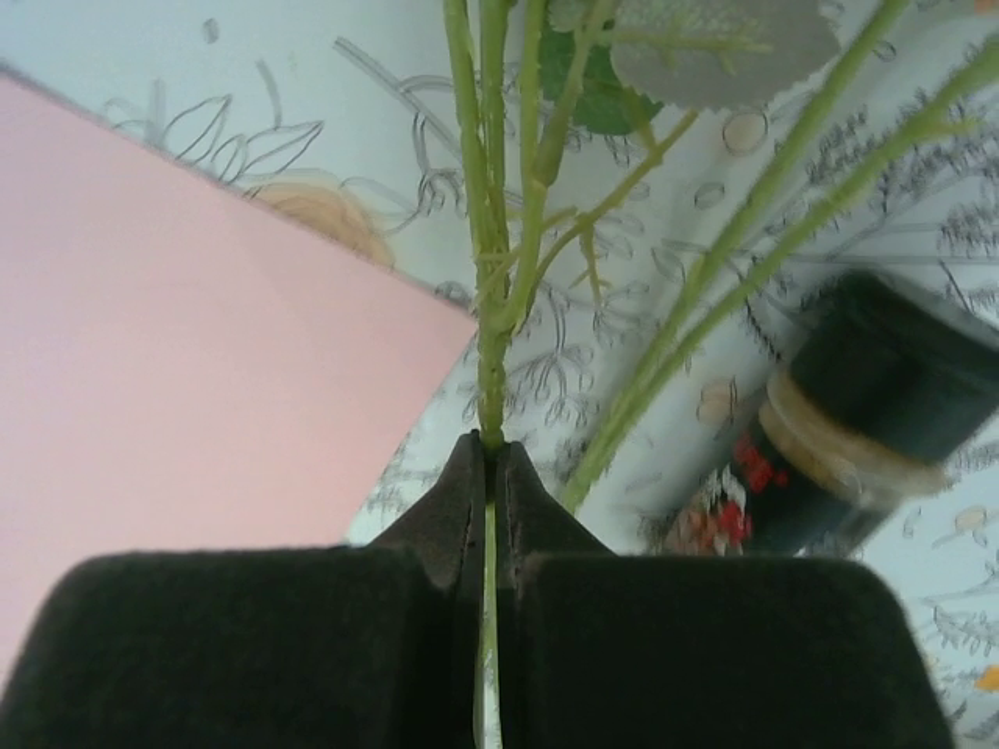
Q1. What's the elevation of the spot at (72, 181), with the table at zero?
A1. 0.000 m

